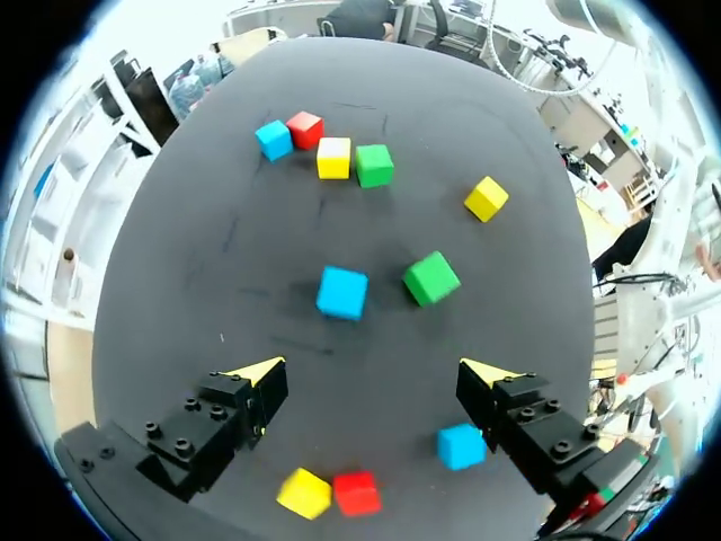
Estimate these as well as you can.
Q: If the blue cube seen at (341,293) got shoved toward the yellow cube seen at (487,197), would it move to the right from the camera's view?
A: Yes
Q: Working rightmost-first in the camera view, which should be grasped before the other, the blue cube seen at (341,293) or the yellow cube seen at (487,197)?
A: The yellow cube
